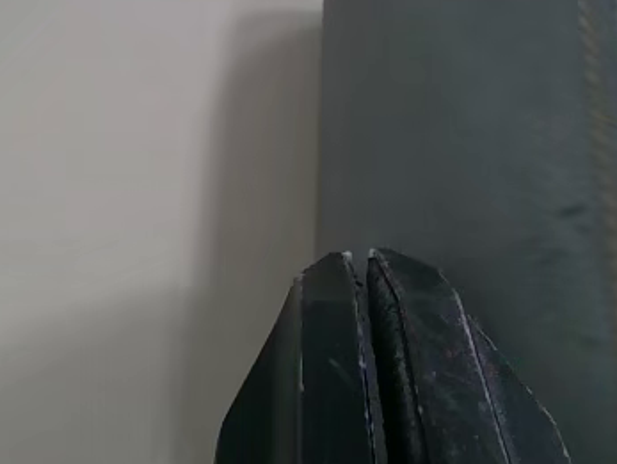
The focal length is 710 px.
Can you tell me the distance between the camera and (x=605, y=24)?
0.351 ft

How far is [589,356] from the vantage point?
90 mm

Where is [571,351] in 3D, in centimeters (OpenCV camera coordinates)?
(3.4, 1.5, 9.1)

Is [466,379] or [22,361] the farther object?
[22,361]

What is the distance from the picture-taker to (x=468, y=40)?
0.110m

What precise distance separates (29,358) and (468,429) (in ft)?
0.250

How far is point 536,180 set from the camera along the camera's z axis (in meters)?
0.101

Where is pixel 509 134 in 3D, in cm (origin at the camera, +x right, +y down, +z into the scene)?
(3.0, -1.5, 10.4)

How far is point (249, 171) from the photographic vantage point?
13.5 centimetres

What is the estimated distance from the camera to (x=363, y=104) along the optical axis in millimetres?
115

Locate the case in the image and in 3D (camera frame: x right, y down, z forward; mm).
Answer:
(488, 112), at (27, -18, 106)

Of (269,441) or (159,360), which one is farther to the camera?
(159,360)

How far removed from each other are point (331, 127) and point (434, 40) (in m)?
0.022

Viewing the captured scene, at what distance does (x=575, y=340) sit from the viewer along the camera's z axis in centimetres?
9.1

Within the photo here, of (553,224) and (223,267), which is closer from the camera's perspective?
(553,224)

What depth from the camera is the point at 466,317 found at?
0.077m

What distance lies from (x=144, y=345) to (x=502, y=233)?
6.1cm
